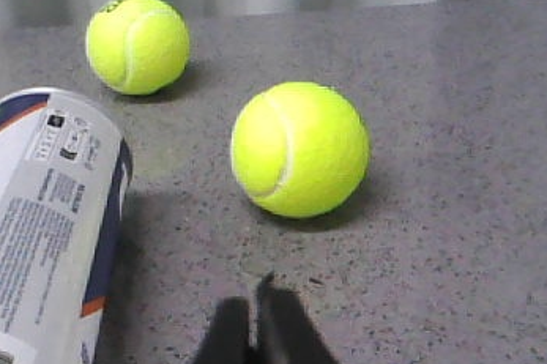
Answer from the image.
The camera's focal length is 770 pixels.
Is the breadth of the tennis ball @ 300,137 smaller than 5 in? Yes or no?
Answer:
Yes
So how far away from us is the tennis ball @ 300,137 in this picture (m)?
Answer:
0.352 m
